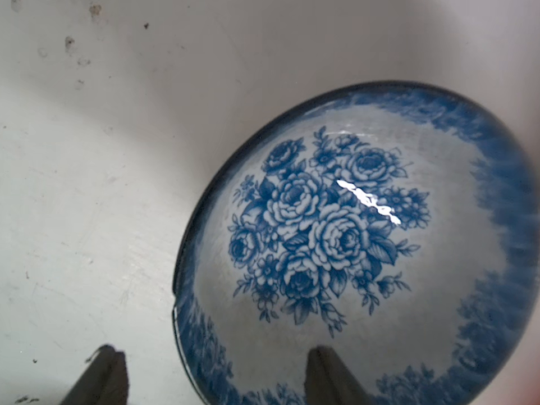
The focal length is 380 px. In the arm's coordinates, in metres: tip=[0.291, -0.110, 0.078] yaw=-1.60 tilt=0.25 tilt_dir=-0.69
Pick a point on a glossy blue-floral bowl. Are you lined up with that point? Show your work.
Glossy blue-floral bowl: at (328, 250)
Going straight down, the gripper lands at: (207, 293)
Offset right in the image ~ 0.056 m
Offset up in the image ~ -0.009 m (measured parallel to the ground, though from here the point appears above the landing spot)
Image right, in the arm's axes = (cos(yaw), sin(yaw)) = (cos(-1.60), sin(-1.60)) = (-0.029, -1.000)
Image up, in the arm's axes = (-sin(yaw), cos(yaw)) = (1.000, -0.029)
Move = offset right * image right + offset up * image up = 0.056 * (-0.029, -1.000) + (-0.009) * (1.000, -0.029) = (-0.011, -0.056) m
New position = tip + move = (0.291, -0.110) + (-0.011, -0.056) = (0.280, -0.166) m
Length of the move = sqrt((-0.011)**2 + (-0.056)**2) = 0.057 m
Lined up (within 0.02 m)? 0.057 >= 0.02, so no
